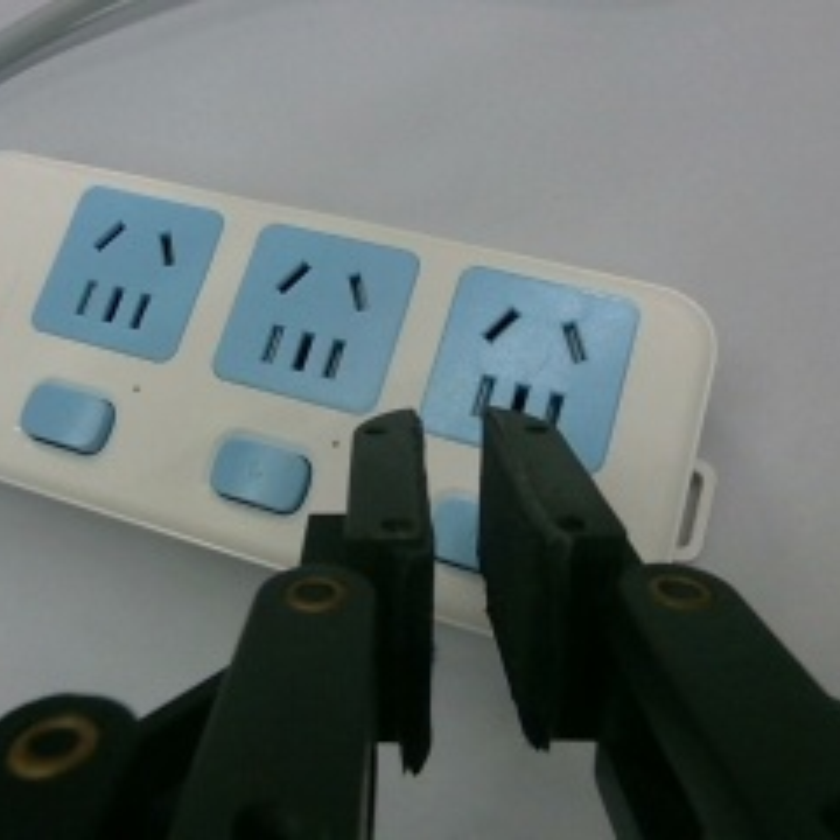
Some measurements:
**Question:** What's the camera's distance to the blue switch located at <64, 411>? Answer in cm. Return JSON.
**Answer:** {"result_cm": 15.0}

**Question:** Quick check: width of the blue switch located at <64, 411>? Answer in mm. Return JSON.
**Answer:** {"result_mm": 12}

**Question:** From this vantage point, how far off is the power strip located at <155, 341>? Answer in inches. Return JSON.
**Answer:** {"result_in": 6.0}

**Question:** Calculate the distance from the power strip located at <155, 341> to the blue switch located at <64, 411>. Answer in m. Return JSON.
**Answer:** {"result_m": 0.023}

